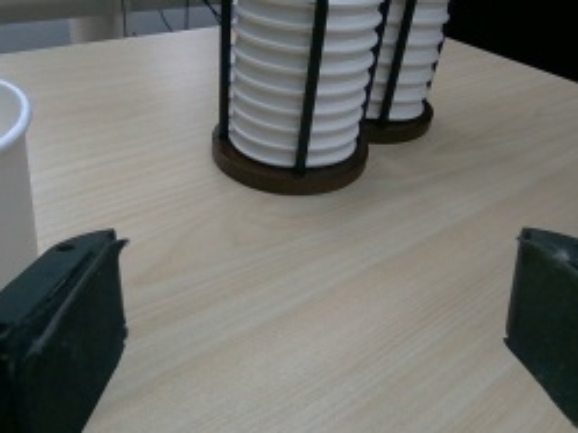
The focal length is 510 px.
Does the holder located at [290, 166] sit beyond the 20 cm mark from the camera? Yes.
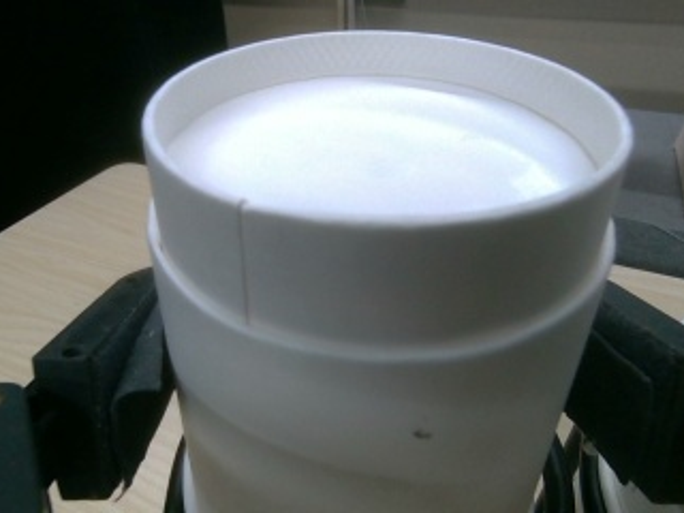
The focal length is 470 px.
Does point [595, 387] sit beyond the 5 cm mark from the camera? Yes.
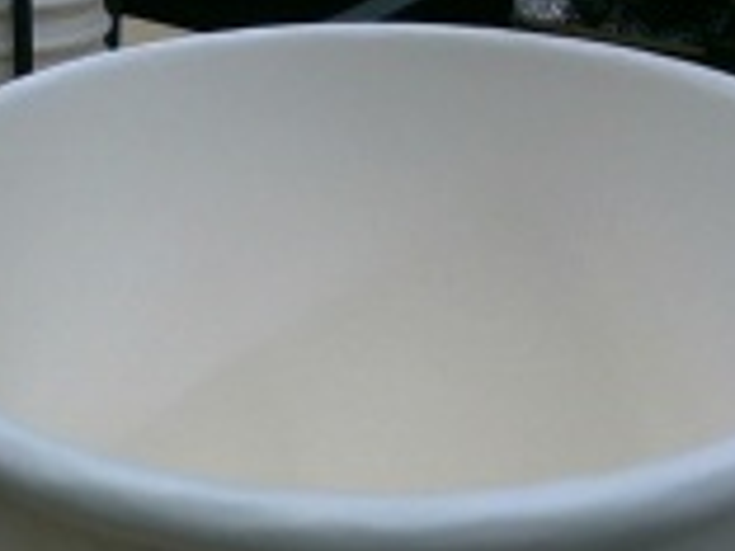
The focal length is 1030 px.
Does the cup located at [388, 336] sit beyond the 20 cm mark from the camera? No.
